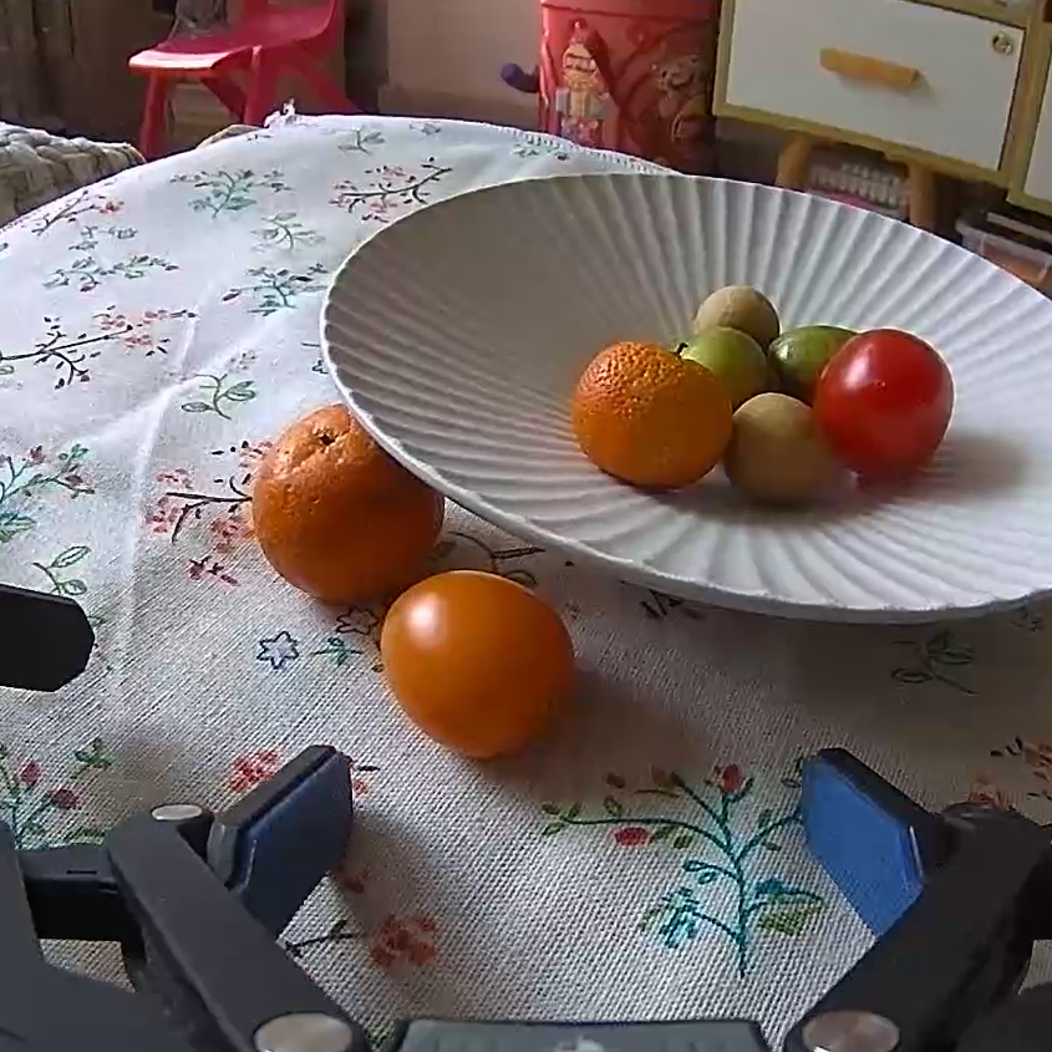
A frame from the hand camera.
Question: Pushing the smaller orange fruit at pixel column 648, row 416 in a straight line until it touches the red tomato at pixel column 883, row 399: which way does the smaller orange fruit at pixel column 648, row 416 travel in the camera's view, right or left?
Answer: right

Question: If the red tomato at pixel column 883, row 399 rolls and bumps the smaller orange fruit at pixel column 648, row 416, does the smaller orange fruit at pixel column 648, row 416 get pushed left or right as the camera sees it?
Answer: left

